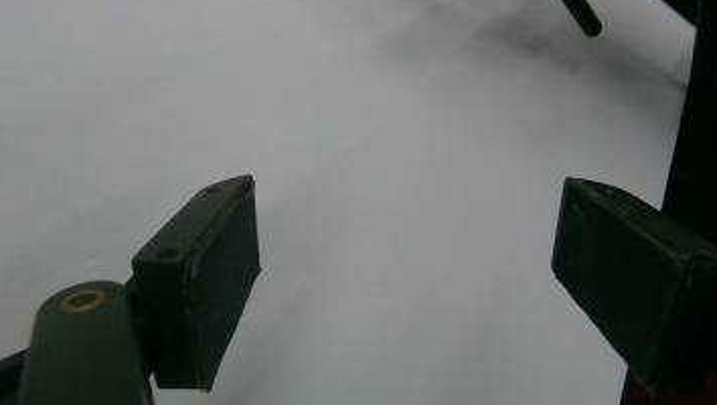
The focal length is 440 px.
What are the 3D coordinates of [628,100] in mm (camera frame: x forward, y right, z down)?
(343, 214, -81)

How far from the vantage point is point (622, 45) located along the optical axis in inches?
15.25

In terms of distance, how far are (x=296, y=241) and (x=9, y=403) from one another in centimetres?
12.3

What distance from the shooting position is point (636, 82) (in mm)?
364

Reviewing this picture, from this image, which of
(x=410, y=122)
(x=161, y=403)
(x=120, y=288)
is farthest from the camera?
(x=410, y=122)

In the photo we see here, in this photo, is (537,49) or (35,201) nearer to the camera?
(35,201)

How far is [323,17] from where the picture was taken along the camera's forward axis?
0.254 m

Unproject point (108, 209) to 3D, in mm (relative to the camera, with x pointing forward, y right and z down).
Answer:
(157, -89, 3)

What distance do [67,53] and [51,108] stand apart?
0.029m

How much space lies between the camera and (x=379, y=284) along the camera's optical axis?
0.602ft

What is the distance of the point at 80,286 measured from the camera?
0.236 feet

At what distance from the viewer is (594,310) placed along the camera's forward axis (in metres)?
0.089

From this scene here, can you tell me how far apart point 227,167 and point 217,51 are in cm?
6.6

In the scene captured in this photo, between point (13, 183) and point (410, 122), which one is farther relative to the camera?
point (410, 122)

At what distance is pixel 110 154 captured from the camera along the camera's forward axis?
0.167 m

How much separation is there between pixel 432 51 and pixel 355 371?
20.2 centimetres

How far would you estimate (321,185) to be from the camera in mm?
197

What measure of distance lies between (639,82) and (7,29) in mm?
423

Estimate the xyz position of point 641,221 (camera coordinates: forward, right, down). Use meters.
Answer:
(0.080, 0.052, 0.004)

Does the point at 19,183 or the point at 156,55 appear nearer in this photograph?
the point at 19,183

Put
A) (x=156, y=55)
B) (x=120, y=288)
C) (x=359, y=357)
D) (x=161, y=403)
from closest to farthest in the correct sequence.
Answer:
1. (x=120, y=288)
2. (x=161, y=403)
3. (x=359, y=357)
4. (x=156, y=55)

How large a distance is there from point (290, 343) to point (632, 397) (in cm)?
16.7

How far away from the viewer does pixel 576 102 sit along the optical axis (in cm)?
31.4
